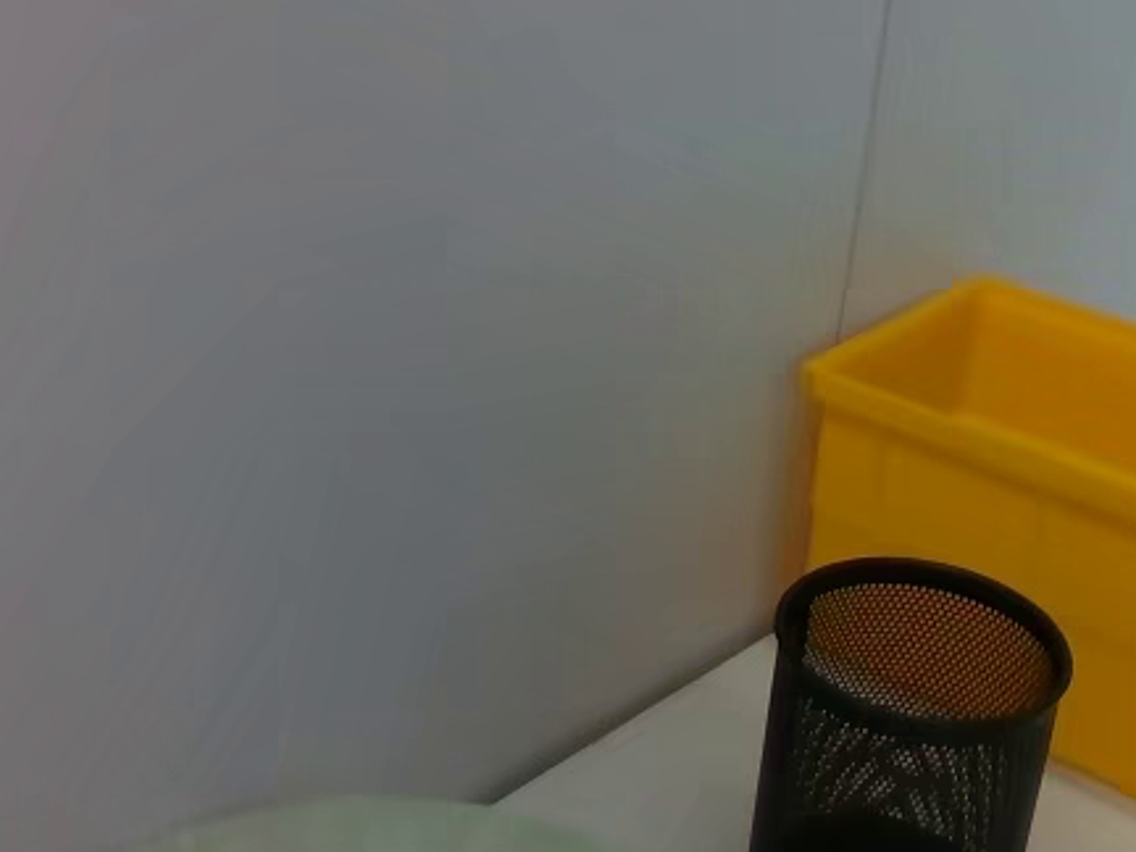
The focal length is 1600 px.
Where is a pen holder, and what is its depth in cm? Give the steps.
Position in the image: (900, 813)
Opposite edges: (764, 756), (1029, 823)
Apparent size = √((1029 − 764)² + (823 − 756)²) = 273 px
Physical size ≈ 7.5 cm
Distance = focal length × physical size / apparent size = 1600 × 7.5 / 273 = 44.0 cm
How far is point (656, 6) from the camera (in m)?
0.451
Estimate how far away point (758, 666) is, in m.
0.611
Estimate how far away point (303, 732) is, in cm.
43.9
